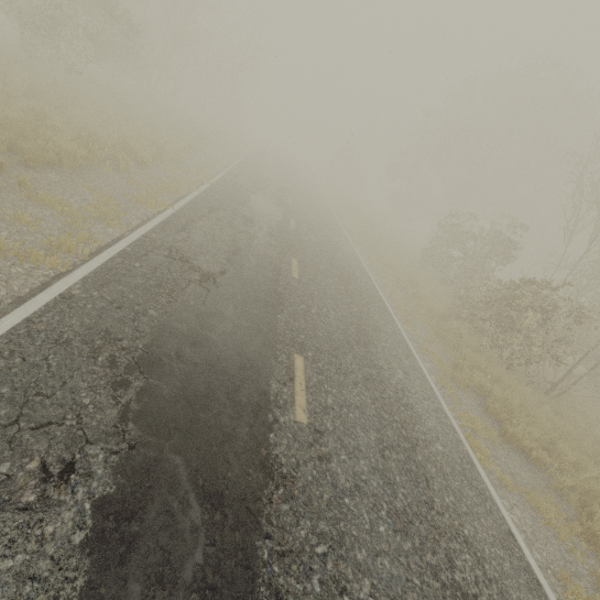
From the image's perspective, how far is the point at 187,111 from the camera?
1214 inches

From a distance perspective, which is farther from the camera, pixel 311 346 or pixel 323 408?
pixel 311 346

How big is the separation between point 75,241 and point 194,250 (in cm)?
246

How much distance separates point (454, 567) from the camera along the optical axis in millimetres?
4144

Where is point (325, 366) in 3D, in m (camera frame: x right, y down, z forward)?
(0.42, 1.15, 6.24)

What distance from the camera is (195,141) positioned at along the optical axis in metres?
18.1

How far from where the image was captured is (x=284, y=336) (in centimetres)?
636

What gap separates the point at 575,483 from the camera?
24.3 feet

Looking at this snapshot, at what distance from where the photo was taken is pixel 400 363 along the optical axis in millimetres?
8213

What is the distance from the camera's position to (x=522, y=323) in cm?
1187

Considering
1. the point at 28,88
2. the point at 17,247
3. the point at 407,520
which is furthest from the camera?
the point at 28,88

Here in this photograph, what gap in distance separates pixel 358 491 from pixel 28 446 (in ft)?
11.2

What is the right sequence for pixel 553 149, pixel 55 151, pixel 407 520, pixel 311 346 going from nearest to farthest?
pixel 407 520, pixel 311 346, pixel 55 151, pixel 553 149

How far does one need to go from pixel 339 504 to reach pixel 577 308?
1177 centimetres

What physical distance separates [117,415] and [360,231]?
21617 mm

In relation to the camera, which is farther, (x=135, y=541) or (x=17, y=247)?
(x=17, y=247)

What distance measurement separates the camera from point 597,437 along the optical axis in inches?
466

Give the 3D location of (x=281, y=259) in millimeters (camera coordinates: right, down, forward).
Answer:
(-551, -1155, 9842)

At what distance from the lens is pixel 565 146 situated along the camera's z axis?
3280 cm

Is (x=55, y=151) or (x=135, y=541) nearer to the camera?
(x=135, y=541)

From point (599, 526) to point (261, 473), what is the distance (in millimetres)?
6533

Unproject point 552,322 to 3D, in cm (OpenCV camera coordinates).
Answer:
(760, 65, 1119)
